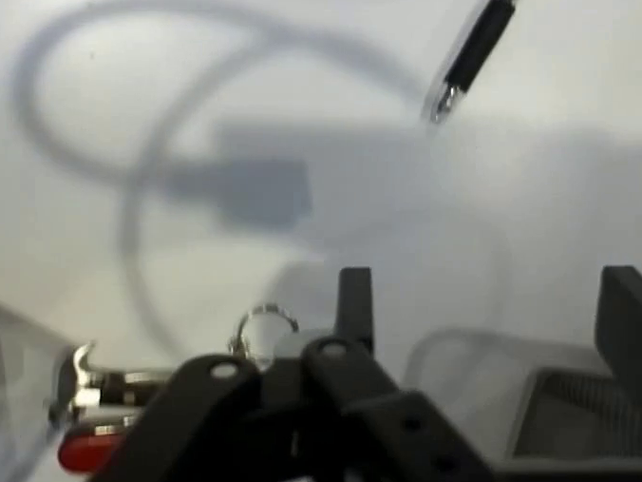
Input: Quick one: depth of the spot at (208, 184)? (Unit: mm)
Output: 277 millimeters
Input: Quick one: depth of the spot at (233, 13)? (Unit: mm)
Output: 264 millimeters
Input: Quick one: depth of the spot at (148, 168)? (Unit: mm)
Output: 272 millimeters
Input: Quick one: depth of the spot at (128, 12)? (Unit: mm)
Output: 259 millimeters
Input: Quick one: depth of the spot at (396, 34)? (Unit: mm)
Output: 275 millimeters
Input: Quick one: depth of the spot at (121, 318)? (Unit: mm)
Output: 284 millimeters
